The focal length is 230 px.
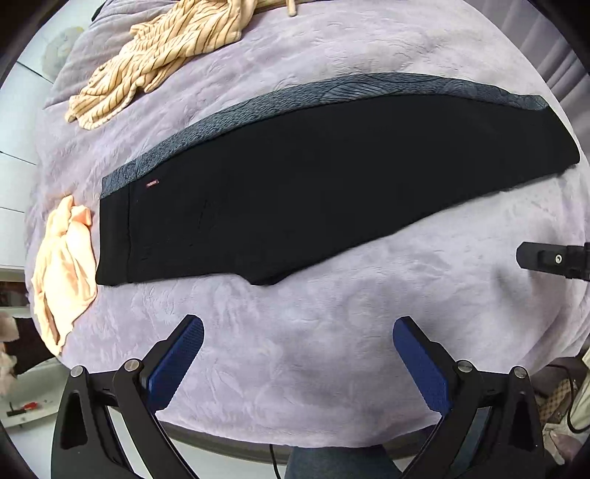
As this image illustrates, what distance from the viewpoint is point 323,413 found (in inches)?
7.47

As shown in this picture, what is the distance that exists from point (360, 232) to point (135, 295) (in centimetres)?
30.9

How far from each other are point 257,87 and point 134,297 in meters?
0.339

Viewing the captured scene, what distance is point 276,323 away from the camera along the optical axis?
21.4 centimetres

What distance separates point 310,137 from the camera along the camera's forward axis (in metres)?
0.215

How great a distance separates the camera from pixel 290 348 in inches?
8.24

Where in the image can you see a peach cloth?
[65, 265]

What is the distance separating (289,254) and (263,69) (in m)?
0.261

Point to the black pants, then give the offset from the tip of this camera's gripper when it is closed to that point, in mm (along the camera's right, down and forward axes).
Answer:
(295, 192), offset (-1, -91, 83)

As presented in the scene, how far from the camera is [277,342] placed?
21.3 cm

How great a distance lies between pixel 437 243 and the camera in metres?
0.184

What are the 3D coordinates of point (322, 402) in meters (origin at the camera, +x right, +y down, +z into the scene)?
(0.026, 0.150, 0.190)

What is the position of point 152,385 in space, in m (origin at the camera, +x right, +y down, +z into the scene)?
(-0.052, 0.048, 0.059)

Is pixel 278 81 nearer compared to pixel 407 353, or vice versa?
pixel 407 353

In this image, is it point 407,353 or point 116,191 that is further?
point 116,191

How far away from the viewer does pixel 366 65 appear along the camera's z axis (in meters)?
0.213

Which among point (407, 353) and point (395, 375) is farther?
point (395, 375)

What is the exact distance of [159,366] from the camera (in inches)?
2.72

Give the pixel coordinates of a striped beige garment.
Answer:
(162, 55)

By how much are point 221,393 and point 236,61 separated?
1.539 ft
